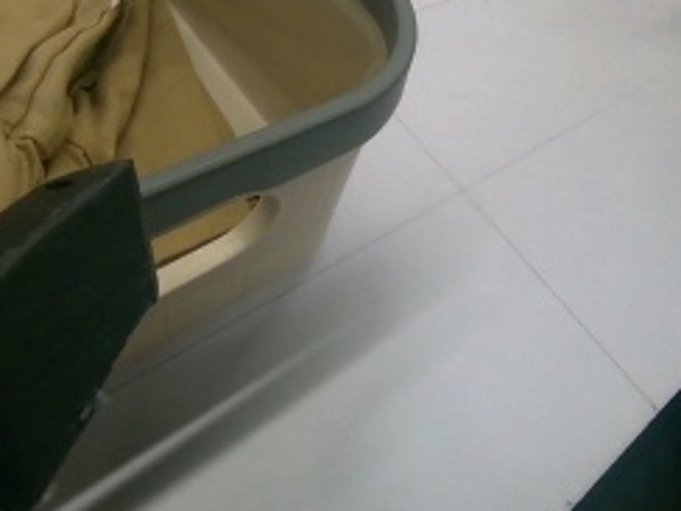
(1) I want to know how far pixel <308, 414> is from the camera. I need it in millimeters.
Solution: ~182 millimeters
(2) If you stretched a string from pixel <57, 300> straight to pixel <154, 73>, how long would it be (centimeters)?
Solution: ~16.6 centimeters
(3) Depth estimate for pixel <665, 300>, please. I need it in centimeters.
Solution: ~22.5 centimeters
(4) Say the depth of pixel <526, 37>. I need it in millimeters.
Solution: ~292 millimeters
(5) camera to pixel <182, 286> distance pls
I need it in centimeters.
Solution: ~14.3 centimeters
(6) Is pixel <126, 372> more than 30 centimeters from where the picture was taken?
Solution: No
